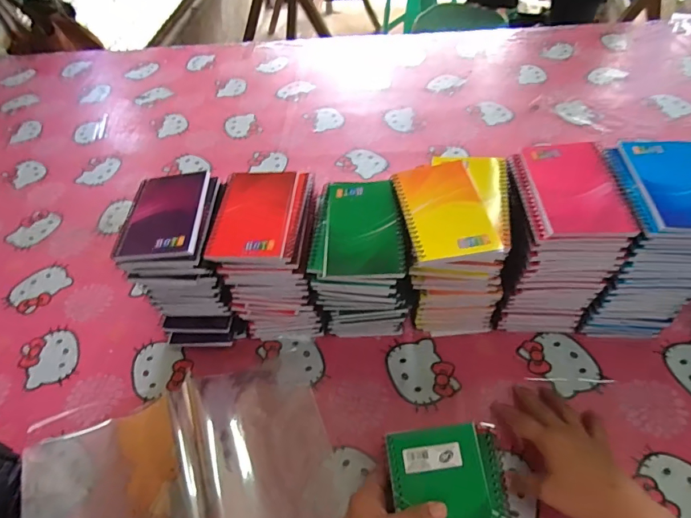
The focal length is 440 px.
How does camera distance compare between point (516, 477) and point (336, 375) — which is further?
point (336, 375)

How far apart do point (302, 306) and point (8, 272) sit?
49.0 centimetres

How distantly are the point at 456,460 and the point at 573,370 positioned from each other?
0.21 meters

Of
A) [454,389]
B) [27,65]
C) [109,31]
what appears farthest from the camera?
[109,31]

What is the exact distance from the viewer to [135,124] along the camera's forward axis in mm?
899

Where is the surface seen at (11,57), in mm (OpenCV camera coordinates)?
(-862, -521, 1130)

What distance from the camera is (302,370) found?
536mm

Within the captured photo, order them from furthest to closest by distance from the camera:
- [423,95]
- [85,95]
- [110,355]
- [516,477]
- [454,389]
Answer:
[85,95], [423,95], [110,355], [454,389], [516,477]

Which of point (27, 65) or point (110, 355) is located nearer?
point (110, 355)

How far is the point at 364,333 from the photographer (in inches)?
21.88

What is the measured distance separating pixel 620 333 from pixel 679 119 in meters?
0.50

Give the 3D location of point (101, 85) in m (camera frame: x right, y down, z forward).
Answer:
(-0.562, -0.400, 1.012)

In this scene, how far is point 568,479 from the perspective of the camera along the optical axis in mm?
379

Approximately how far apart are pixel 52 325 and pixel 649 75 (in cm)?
114.4

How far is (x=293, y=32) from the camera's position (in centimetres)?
223.6

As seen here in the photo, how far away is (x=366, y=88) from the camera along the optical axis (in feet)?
3.00

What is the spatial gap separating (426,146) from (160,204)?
1.600ft

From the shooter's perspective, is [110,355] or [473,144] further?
[473,144]

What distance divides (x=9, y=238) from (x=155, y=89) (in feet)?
1.54

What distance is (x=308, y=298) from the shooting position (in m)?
0.50

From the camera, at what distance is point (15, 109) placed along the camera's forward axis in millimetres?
990

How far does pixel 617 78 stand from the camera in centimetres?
88.1

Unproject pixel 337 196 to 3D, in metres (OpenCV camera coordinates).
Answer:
(-0.009, -0.071, 0.496)
